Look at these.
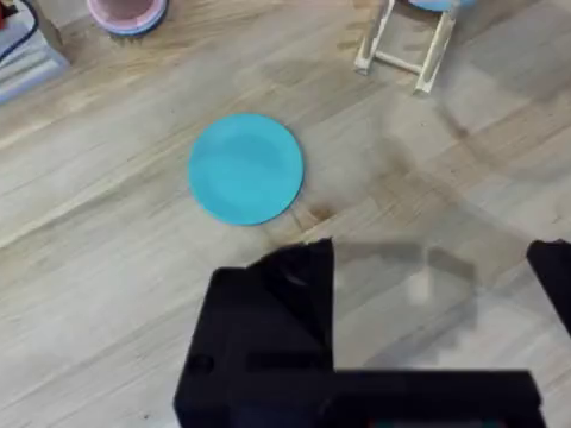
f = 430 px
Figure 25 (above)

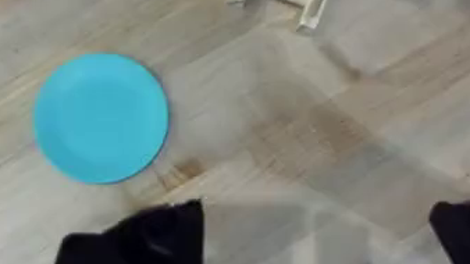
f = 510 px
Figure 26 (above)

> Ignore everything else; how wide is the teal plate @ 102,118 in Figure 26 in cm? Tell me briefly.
The teal plate @ 102,118 in Figure 26 is roughly 11.6cm across.
